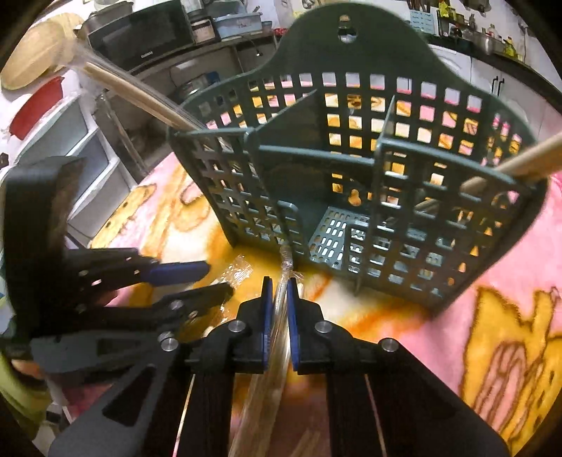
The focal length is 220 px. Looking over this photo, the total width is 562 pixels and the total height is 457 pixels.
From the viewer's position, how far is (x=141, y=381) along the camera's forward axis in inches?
1.76

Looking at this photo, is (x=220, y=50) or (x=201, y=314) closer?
(x=201, y=314)

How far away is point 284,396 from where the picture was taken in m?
0.103

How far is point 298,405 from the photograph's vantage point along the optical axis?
9.8 centimetres

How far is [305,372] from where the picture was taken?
0.205 ft

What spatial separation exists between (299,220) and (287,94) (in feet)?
0.296

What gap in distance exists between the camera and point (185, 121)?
98 millimetres

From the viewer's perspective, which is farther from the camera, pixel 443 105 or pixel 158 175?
pixel 158 175

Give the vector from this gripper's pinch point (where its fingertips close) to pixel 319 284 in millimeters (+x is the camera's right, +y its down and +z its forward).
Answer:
(27, 1, 17)

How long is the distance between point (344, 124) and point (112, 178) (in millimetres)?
857

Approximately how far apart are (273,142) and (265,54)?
5.233 ft

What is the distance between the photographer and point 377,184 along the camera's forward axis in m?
0.068

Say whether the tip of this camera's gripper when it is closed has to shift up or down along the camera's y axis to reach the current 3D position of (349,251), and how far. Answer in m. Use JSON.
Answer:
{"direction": "up", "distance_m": 0.026}

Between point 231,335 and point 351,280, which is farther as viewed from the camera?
point 351,280

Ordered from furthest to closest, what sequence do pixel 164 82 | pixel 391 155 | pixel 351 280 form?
pixel 164 82 > pixel 351 280 > pixel 391 155

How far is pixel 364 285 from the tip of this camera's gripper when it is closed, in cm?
5.6

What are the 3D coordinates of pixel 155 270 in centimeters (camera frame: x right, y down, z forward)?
(-9.4, 3.0, 14.3)

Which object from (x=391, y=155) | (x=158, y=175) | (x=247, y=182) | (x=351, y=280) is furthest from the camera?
(x=158, y=175)

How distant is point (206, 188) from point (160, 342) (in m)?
0.103

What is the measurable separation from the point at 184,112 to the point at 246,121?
6.5 centimetres

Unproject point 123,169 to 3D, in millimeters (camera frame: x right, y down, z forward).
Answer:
(-620, -247, 667)

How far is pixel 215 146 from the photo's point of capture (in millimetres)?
99

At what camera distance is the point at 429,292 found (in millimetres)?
100

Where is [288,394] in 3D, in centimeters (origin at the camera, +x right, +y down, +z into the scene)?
(0.6, 9.9, 10.3)

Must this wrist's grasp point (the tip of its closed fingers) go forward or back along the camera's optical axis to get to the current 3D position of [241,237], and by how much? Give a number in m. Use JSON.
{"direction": "forward", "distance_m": 0.047}

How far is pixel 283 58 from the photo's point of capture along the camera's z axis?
10.7 centimetres

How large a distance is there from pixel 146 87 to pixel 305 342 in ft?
0.444
